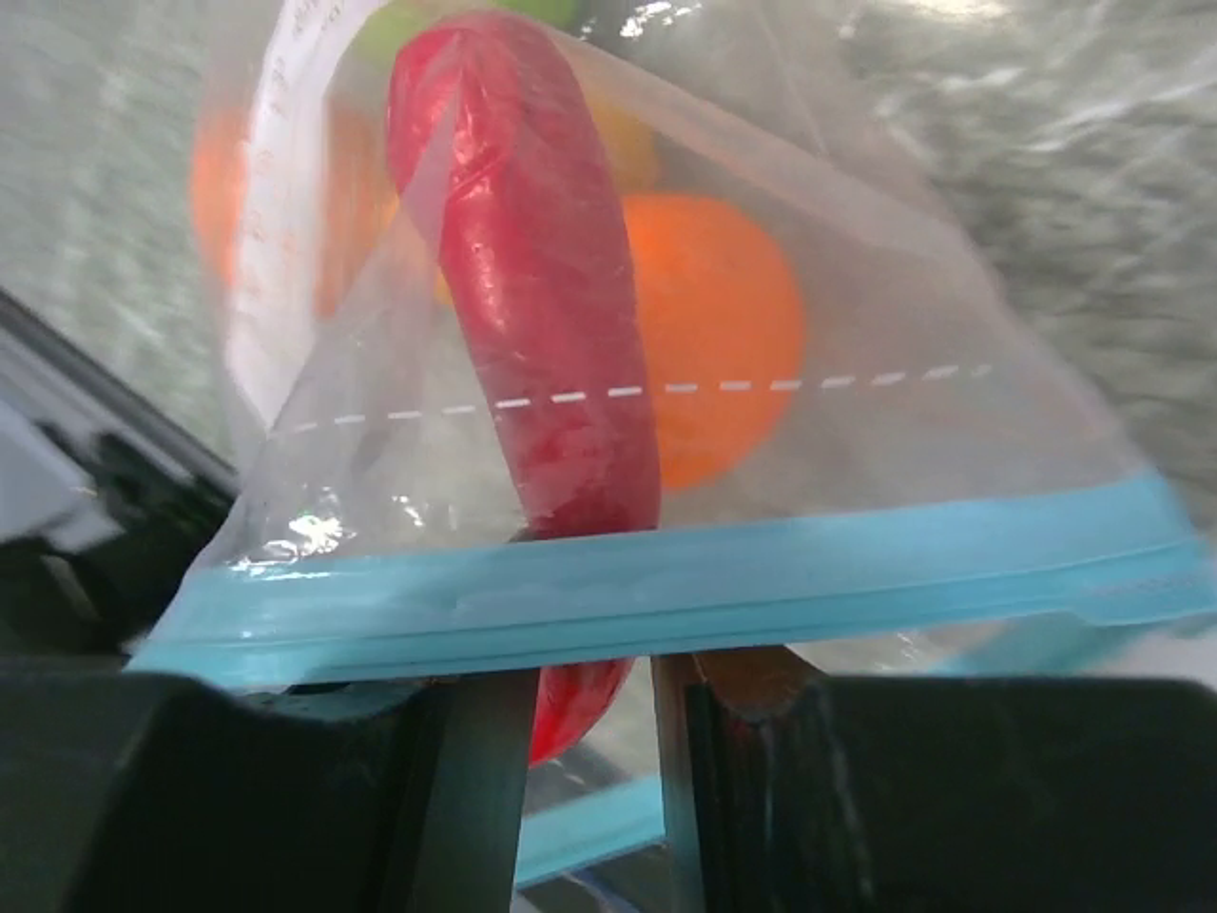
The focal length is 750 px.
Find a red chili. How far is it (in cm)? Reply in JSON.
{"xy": [535, 248], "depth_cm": 10.1}
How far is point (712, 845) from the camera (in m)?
0.061
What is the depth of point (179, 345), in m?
0.405
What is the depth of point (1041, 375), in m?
0.206
